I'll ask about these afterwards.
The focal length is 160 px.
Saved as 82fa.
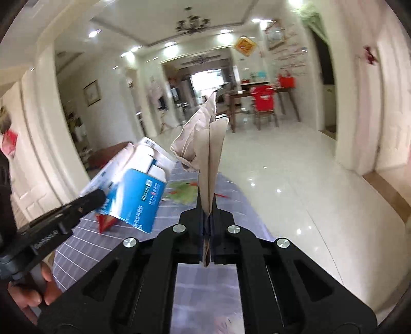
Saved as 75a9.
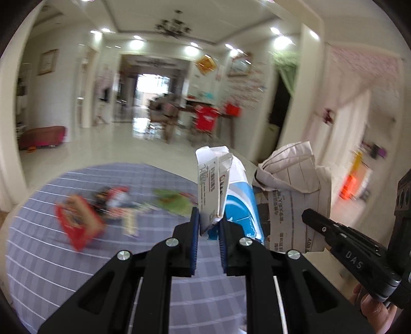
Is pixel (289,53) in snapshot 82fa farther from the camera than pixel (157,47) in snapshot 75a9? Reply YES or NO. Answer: NO
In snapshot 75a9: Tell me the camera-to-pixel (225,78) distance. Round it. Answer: approx. 3.7 m
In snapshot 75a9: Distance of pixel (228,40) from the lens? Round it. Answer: approx. 2.7 m
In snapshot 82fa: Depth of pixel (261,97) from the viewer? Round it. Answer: approx. 2.5 m
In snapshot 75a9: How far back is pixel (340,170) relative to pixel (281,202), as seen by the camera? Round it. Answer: approx. 1.4 m
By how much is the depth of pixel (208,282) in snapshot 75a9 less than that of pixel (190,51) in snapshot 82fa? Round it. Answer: 3.6 m
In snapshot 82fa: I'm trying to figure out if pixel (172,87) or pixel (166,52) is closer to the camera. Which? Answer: pixel (166,52)
